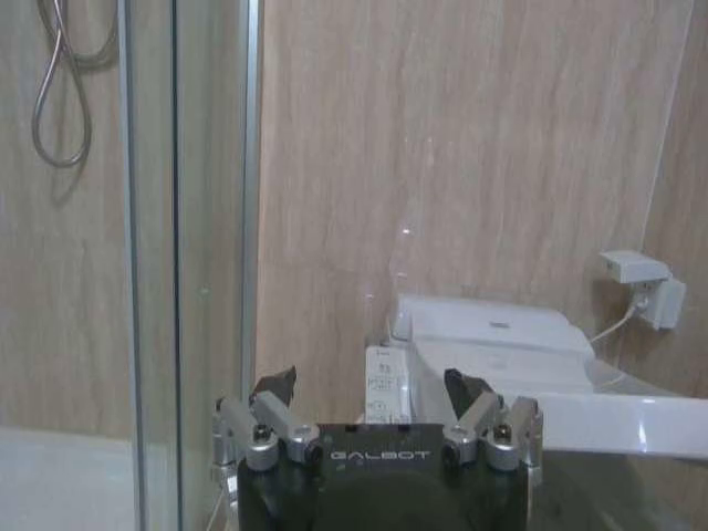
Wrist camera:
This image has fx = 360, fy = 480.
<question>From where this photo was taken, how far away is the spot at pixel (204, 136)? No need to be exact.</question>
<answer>~73 cm.</answer>
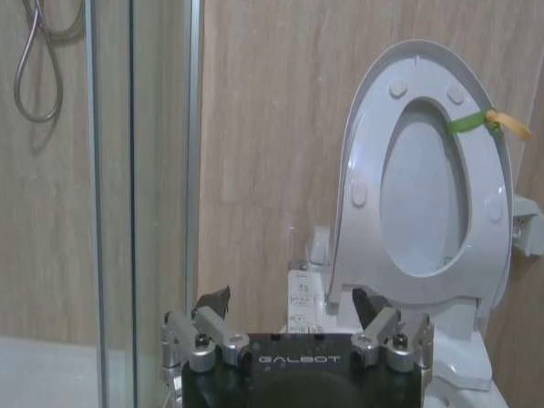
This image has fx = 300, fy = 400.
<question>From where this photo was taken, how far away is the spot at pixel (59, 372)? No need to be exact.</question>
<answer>~100 cm.</answer>
